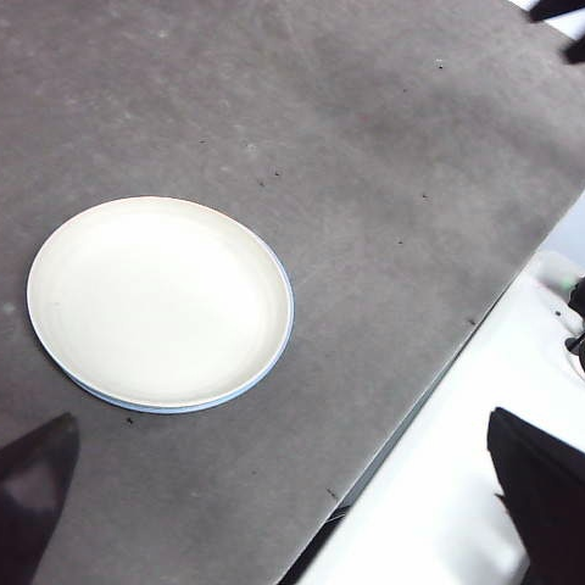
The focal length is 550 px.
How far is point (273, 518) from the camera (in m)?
0.39
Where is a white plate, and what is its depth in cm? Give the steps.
Pixel: (159, 299)
Opposite edges: (26, 293), (293, 317)
Span in the image = √((293 − 26)² + (317 − 293)²) = 268 px
Real span ≈ 21.3 cm
Depth = focal length × real span / span in the image = 550 × 21.3 / 268 = 43.7 cm
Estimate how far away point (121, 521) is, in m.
0.37
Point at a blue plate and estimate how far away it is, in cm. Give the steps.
Pixel: (180, 408)
Opposite edges: (25, 294), (293, 315)
Span in the image = √((293 − 25)² + (315 − 294)²) = 269 px
Real span ≈ 21.3 cm
Depth = focal length × real span / span in the image = 550 × 21.3 / 269 = 43.6 cm
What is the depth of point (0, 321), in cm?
43.6
